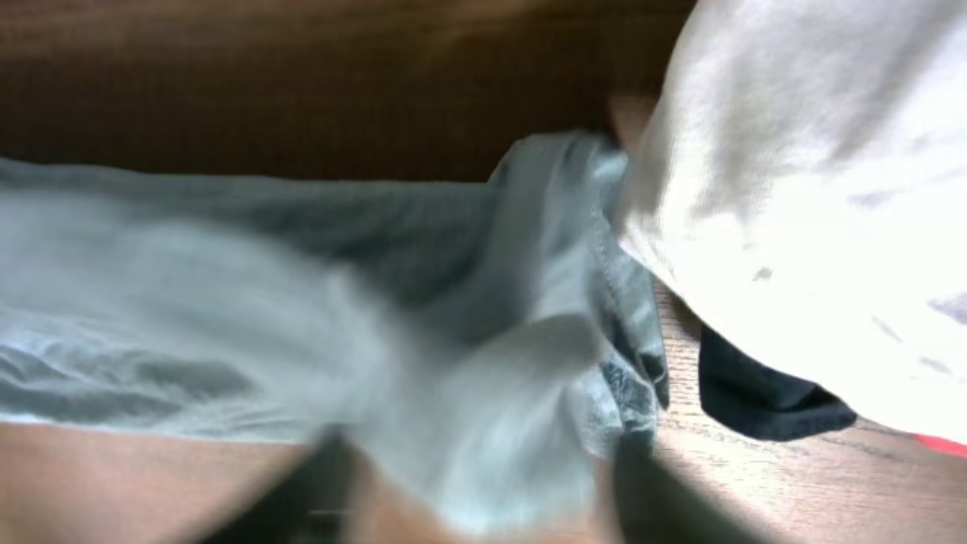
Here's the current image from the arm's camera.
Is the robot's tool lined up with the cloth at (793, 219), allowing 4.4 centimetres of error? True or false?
False.
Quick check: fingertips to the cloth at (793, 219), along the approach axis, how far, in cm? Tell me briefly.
Looking down the gripper's axis, the fingertips are behind the cloth at (793, 219) by 1.2 centimetres.
